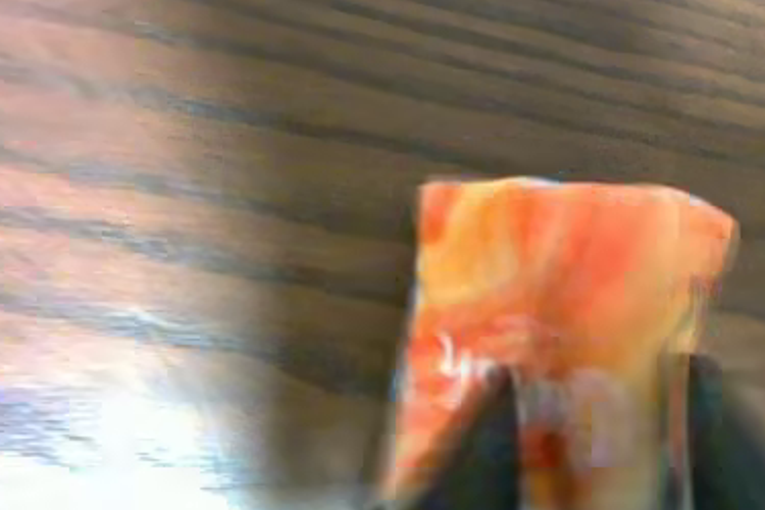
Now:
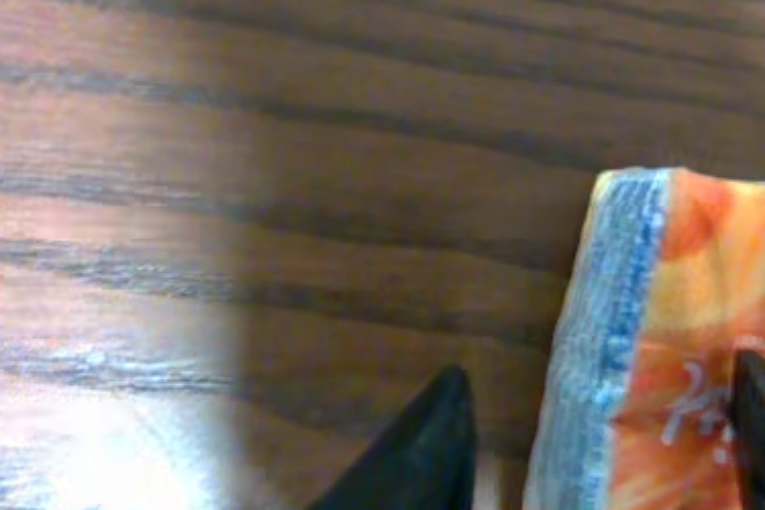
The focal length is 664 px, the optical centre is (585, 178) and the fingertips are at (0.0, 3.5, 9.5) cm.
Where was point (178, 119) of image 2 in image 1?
[221, 132]
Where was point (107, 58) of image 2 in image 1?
[170, 83]
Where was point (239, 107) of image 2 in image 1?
[268, 124]
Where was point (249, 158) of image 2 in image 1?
[274, 165]
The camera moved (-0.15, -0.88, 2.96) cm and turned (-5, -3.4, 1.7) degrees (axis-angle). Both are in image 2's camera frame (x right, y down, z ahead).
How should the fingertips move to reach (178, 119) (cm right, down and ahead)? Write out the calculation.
In image 1: (221, 132)
Lens distortion: small
Without the rotation = (221, 132) rotated by (5, 3.4, -1.7) degrees = (266, 86)
Parallax in x = 266 − 178 = 88 px
Pixels from centre = 266 − 585 = -319 px
Depth = (focal length × move right − pixels from centre × move ahead) / parallax = (664 × (-0.15) − (-319) × 2.96) / 88 = (-99.6 − (-944.24)) / 88 = 844.64 / 88 = 9.6 cm
Right of the camera = (x − centre x) × depth / focal length = (178 − 585) × 9.6 / 664 = -5.9 cm
Down from the camera = (y − centre y) × depth / focal length = (119 − 178) × 9.6 / 664 = -0.9 cm
From the fingertips = (right, down, depth) − fingertips = (-5.9, -0.9, 9.6) − (0.0, 3.5, 9.5) = (-5.9, -4.4, 0.1) cm
Between the fingers? no
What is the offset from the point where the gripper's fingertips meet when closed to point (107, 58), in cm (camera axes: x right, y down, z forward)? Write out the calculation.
In image 1: (170, 83)
Lens distortion: small
Without the rotation = (170, 83) rotated by (5, 3.4, -1.7) degrees = (214, 39)
Parallax in x = 214 − 107 = 107 px
Pixels from centre = 214 − 585 = -371 px
Depth = (focal length × move right − pixels from centre × move ahead) / parallax = (664 × (-0.15) − (-371) × 2.96) / 107 = (-99.6 − (-1098.16)) / 107 = 998.56 / 107 = 9.3 cm
Right of the camera = (x − centre x) × depth / focal length = (107 − 585) × 9.3 / 664 = -6.7 cm
Down from the camera = (y − centre y) × depth / focal length = (58 − 178) × 9.3 / 664 = -1.7 cm
From the fingertips = (right, down, depth) − fingertips = (-6.7, -1.7, 9.3) − (0.0, 3.5, 9.5) = (-6.7, -5.2, -0.2) cm
Between the fingers? no
